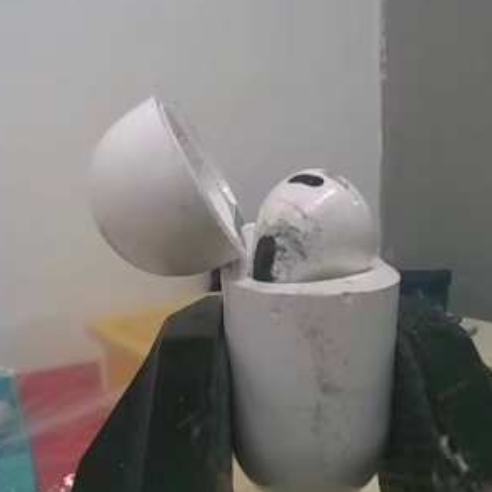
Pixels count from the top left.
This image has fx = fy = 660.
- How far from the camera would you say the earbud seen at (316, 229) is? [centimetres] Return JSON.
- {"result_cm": 7.4}
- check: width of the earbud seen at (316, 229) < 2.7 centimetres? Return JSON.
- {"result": true}
